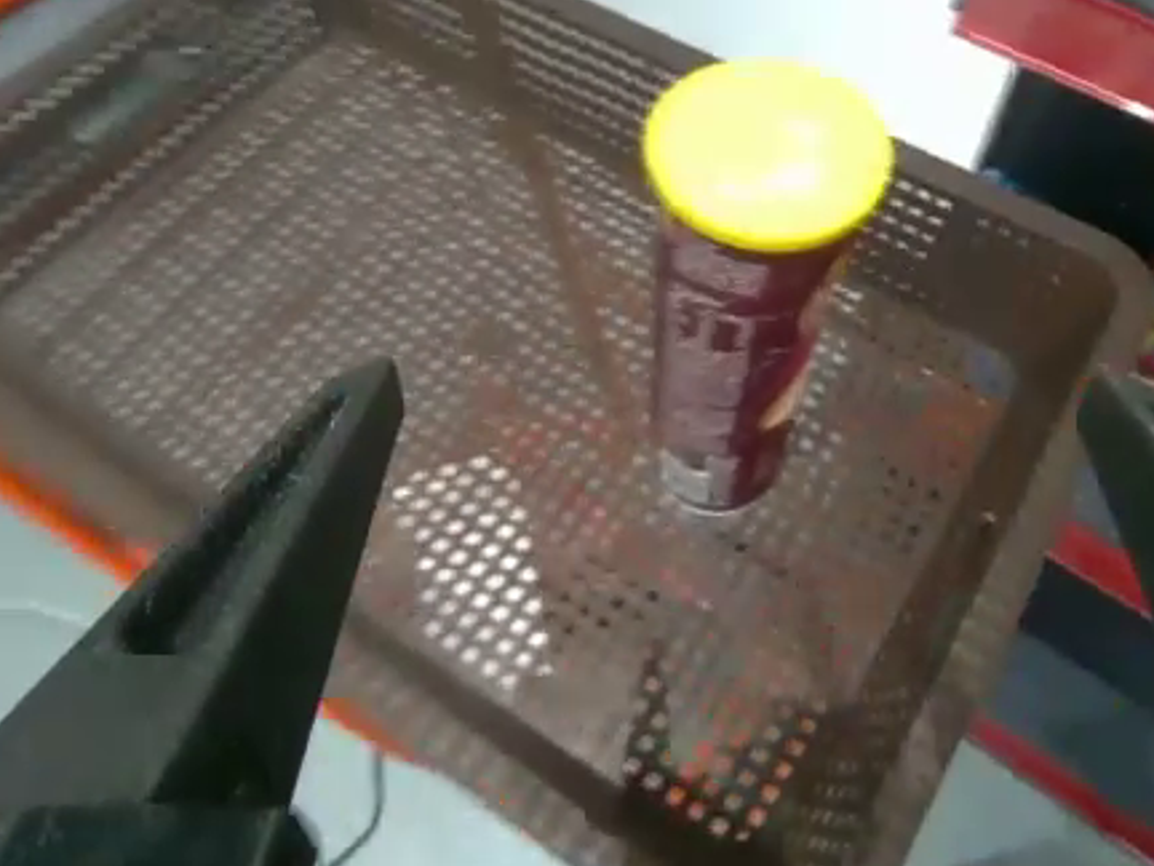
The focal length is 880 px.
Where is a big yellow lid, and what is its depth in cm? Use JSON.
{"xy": [767, 137], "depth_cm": 26.5}
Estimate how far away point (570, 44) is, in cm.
50.1
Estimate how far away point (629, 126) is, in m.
0.517
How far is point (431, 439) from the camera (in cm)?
46.1
